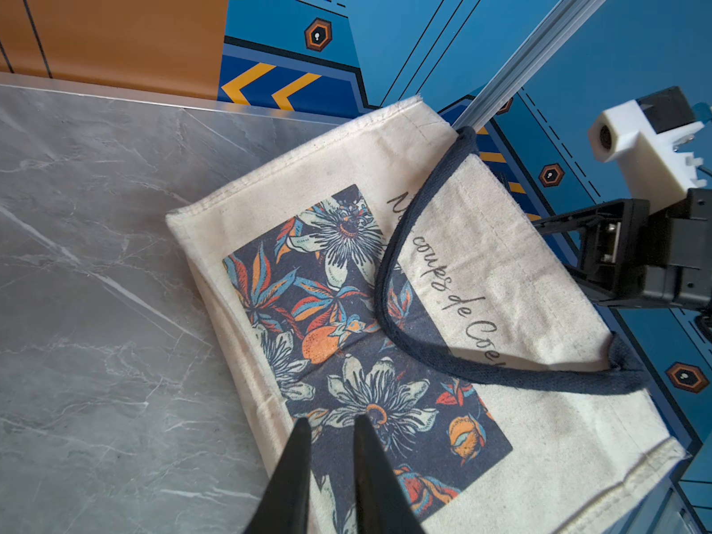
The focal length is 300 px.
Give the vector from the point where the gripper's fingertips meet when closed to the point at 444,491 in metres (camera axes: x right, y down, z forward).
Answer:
(0.064, 0.089, 0.107)

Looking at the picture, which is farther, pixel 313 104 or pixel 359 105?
pixel 359 105

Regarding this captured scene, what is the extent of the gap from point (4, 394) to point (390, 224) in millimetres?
331

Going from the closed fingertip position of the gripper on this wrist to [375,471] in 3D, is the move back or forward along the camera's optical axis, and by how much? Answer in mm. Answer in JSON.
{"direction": "back", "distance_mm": 23}

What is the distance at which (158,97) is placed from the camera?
0.40m

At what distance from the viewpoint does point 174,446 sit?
254 mm

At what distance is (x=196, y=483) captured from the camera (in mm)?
252

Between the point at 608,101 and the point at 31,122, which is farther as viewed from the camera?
the point at 608,101

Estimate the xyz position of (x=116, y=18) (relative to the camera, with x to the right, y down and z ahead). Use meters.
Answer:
(-0.284, -0.277, 0.330)

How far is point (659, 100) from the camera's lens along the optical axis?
231 millimetres

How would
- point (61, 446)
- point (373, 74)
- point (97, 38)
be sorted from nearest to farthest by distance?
point (61, 446) < point (97, 38) < point (373, 74)

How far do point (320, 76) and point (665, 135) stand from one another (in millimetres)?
460

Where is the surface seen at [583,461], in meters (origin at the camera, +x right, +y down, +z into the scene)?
(0.149, 0.120, 0.210)

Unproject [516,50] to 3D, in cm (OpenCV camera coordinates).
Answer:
(33.6, -42.7, 64.8)

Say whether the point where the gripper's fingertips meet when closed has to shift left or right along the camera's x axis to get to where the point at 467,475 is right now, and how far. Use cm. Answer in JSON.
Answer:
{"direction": "right", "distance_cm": 8.0}

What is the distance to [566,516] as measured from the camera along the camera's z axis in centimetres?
20.4

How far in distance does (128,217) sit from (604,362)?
1.478 ft

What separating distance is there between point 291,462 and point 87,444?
0.881 feet

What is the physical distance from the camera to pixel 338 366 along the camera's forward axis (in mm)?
229

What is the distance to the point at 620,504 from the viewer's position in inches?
8.15

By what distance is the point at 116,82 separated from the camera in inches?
15.26

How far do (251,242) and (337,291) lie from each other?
0.263 feet

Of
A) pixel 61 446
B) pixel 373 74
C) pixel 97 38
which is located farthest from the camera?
pixel 373 74

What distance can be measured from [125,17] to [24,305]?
1.069 ft

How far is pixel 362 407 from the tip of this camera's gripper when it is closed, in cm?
13.6

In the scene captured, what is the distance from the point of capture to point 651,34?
0.53 meters

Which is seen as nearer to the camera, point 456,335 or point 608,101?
point 456,335
